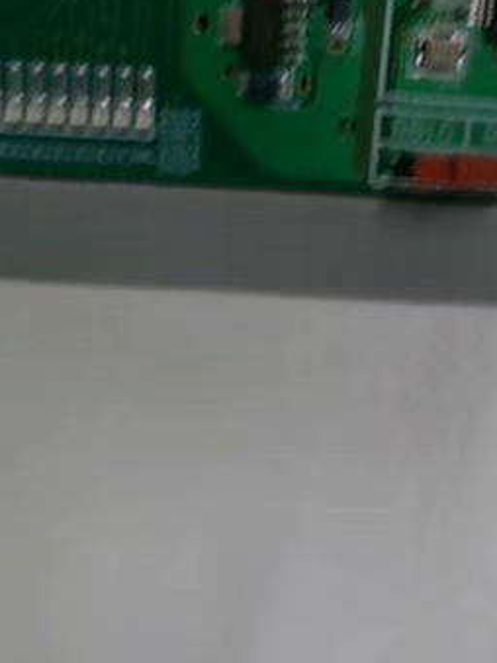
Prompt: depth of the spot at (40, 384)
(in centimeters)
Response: 23 centimeters

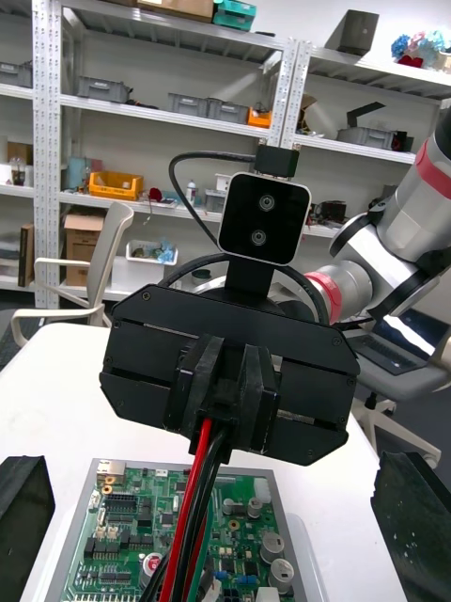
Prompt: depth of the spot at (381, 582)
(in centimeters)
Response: 45 centimeters

